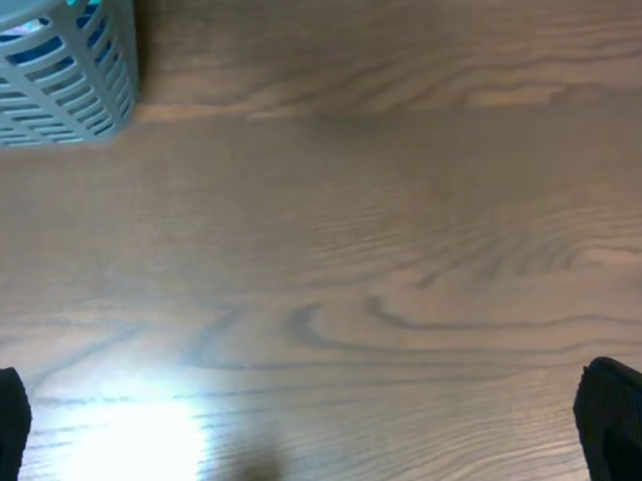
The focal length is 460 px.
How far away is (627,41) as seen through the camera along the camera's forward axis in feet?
1.69

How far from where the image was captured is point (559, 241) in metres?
0.48

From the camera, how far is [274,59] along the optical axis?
1.439ft

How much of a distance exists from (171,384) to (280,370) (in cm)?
9.6

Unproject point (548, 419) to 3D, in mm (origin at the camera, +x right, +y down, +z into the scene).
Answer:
(226, 179, 464)

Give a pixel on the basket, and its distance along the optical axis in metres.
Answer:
(13, 67), 0.195 metres

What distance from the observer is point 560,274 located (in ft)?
1.57

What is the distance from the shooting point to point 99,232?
0.40m

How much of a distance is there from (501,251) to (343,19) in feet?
0.93

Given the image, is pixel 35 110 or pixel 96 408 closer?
pixel 35 110

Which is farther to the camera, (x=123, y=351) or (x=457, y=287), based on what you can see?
(x=457, y=287)

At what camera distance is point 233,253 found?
0.42 m

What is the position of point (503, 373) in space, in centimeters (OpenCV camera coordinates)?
(17.9, 13.1, 45.9)

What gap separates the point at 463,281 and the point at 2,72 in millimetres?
402

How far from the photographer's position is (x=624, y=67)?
51.1 centimetres

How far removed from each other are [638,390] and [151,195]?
1.297 ft

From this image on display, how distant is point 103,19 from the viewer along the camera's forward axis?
218 millimetres

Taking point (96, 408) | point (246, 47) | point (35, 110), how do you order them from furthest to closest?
1. point (246, 47)
2. point (96, 408)
3. point (35, 110)
